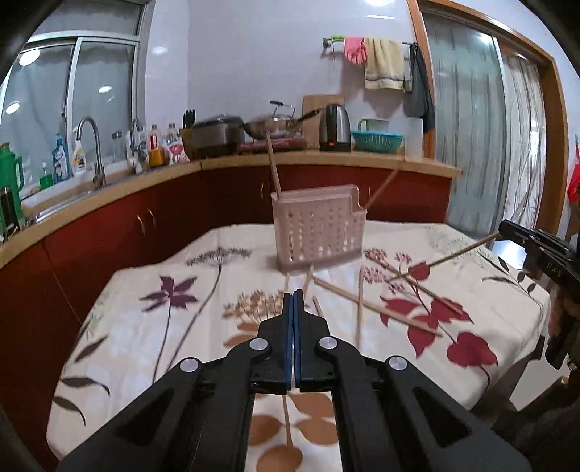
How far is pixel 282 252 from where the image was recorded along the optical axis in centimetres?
41.7

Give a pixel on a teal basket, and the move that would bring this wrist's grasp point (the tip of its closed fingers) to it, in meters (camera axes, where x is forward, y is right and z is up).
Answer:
(377, 141), offset (0.813, 0.416, 0.534)

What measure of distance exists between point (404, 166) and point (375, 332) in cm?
64.9

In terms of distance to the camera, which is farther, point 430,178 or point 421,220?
point 421,220

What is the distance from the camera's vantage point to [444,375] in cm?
19.7

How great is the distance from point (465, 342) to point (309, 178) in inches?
29.58

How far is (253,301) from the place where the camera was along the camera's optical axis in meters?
0.363

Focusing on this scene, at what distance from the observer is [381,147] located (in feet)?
3.175

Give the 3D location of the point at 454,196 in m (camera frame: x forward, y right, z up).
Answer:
(1.352, 1.251, 0.360)

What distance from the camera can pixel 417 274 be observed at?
401mm

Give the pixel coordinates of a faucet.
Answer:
[98, 162]

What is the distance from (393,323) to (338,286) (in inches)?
4.87

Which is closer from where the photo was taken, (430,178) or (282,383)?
(282,383)

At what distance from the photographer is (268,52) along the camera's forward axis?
1.080 meters

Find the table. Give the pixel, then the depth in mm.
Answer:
(127, 326), 286 mm

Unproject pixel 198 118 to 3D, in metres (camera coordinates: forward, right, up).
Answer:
(1.428, -0.725, 0.976)

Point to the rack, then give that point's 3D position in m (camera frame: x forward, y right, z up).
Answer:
[315, 228], at (0.401, 0.043, 0.027)

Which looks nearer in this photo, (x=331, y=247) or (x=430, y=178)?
(x=331, y=247)

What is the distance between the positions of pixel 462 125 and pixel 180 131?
77.67 inches

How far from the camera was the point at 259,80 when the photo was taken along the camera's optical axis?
119.1cm

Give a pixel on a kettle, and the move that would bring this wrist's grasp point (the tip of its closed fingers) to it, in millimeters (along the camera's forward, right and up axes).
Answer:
(335, 127), offset (727, 188, 538)

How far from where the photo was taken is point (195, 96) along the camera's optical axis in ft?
4.432
